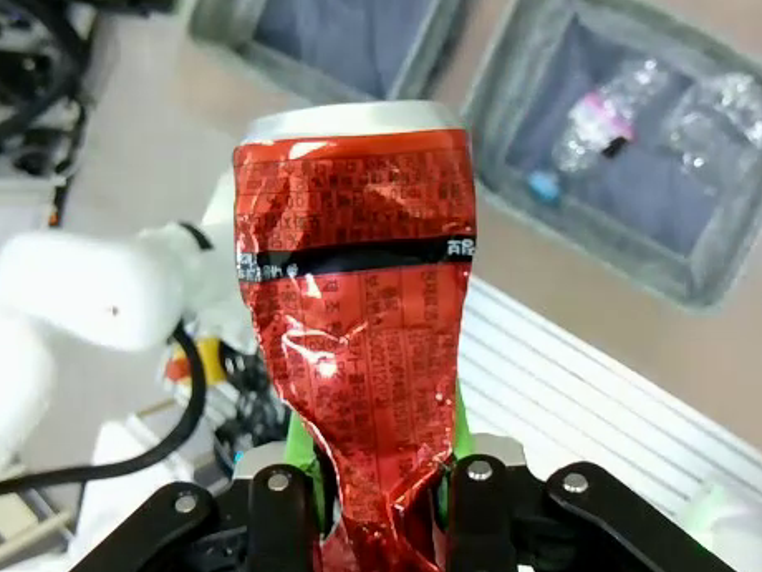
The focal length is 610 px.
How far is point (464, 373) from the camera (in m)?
0.788
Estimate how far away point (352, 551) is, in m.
0.114
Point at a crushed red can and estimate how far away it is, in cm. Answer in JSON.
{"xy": [356, 201], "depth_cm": 10.4}
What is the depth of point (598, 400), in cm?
71.4
